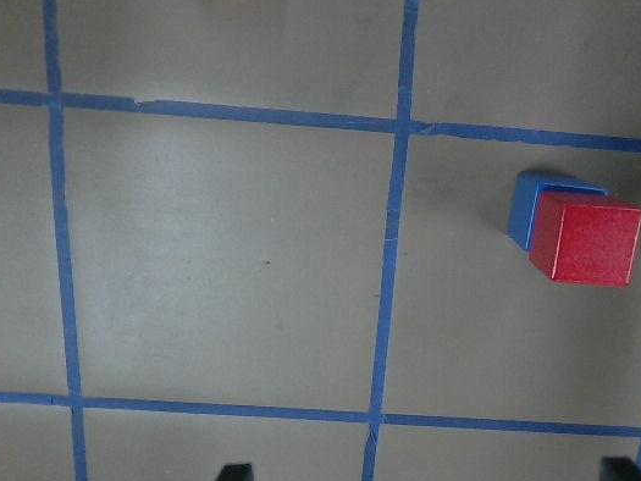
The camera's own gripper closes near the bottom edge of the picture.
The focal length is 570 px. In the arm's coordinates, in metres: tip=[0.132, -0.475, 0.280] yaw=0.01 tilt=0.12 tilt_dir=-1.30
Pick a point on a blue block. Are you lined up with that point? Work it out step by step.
Blue block: pixel (531, 182)
Spot straight below the gripper: (385, 262)
Gap right in the picture ~ 0.101 m
Gap up in the picture ~ 0.060 m
Picture right, in the arm's axes = (cos(yaw), sin(yaw)) = (cos(0.01), sin(0.01)) = (1.000, 0.010)
Picture up, in the arm's axes = (-sin(yaw), cos(yaw)) = (-0.010, 1.000)
Move = gap right * picture right + gap up * picture up = 0.101 * (1.000, 0.010) + 0.060 * (-0.010, 1.000) = (0.100, 0.061) m
Goal = tip + move = (0.132, -0.475) + (0.100, 0.061) = (0.232, -0.414) m
Length of the move = sqrt(0.100**2 + 0.061**2) = 0.117 m
Lined up (within 0.02 m)? 0.117 >= 0.02, so no
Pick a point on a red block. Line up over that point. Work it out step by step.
Red block: pixel (586, 232)
Spot straight below the gripper: (385, 262)
Gap right in the picture ~ 0.116 m
Gap up in the picture ~ 0.035 m
Picture right, in the arm's axes = (cos(yaw), sin(yaw)) = (cos(0.01), sin(0.01)) = (1.000, 0.010)
Picture up, in the arm's axes = (-sin(yaw), cos(yaw)) = (-0.010, 1.000)
Move = gap right * picture right + gap up * picture up = 0.116 * (1.000, 0.010) + 0.035 * (-0.010, 1.000) = (0.116, 0.036) m
Goal = tip + move = (0.132, -0.475) + (0.116, 0.036) = (0.248, -0.439) m
Length of the move = sqrt(0.116**2 + 0.036**2) = 0.121 m
Already lined up (within 0.02 m)? 0.121 >= 0.02, so no
